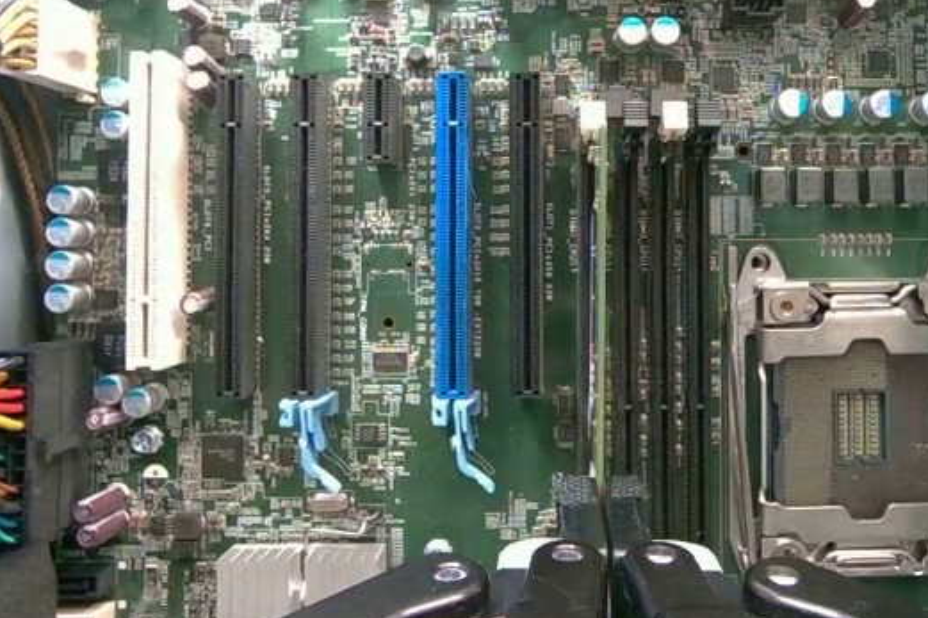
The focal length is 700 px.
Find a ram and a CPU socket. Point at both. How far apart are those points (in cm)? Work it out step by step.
Ram: pixel (588, 301), depth ≈ 20.2 cm
CPU socket: pixel (861, 415), depth ≈ 20.1 cm
Difference across the image ≈ 8.5 cm
Depth difference = 20.2 - 20.1 = 0.1 cm
Total distance = √(difference across the image² + depth difference²) = √(8.5² + 0.1²) = 8.5 cm
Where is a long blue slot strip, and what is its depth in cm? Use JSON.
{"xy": [455, 230], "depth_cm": 19.8}
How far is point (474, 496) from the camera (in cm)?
20.1
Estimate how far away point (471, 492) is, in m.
0.201
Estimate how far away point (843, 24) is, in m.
0.206
